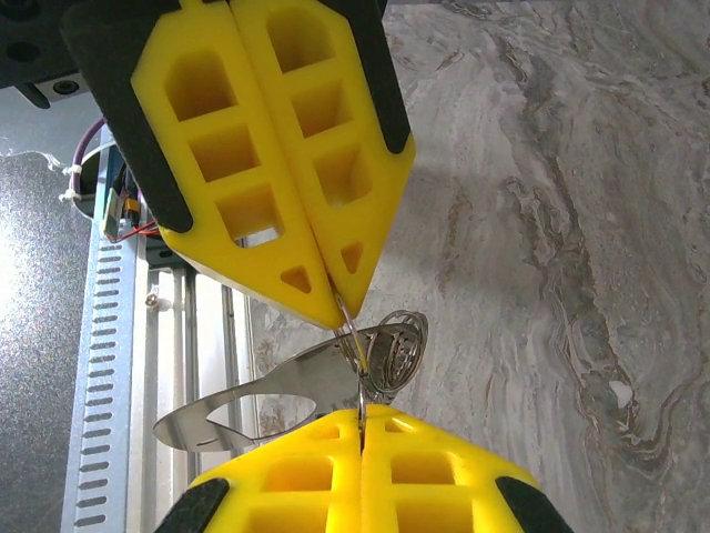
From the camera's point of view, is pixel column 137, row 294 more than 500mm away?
No.

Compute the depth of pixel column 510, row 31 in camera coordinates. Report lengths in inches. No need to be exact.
Around 22in.

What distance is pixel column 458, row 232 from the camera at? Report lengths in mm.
Around 411mm.

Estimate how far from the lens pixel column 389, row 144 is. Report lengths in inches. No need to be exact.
Around 3in.

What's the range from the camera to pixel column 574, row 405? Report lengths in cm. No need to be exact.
Around 34cm.

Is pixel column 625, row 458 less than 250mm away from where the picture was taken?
No.

